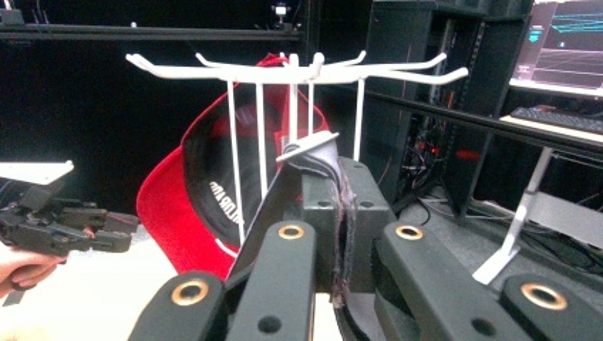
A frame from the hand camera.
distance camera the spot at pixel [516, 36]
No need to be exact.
1.3 m

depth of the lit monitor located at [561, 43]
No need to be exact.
1.2 m

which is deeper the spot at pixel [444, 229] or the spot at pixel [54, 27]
The spot at pixel [444, 229]

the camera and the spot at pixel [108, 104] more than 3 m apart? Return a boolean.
False

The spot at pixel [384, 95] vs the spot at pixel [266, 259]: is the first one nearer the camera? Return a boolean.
False

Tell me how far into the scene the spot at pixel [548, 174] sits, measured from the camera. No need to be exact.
1.6 m

